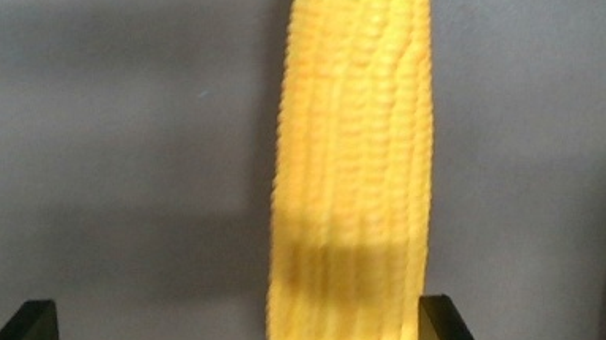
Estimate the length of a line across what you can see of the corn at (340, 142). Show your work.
Physical size ≈ 4.6 cm
Endpoints: (277, 138), (433, 148)
Size in the image = sqrt((433 - 277)^2 + (148 - 138)^2) = 156 px
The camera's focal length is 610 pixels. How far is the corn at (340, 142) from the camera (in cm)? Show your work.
Depth = focal length * physical size / size in the image = 610 * 4.6 / 156 = 18.0 cm
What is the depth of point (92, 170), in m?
0.221
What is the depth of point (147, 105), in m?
0.218
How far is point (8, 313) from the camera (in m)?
0.229
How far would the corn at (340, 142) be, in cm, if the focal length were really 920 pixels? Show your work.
Depth = focal length * physical size / size in the image = 920 * 4.6 / 156 = 27.1 cm
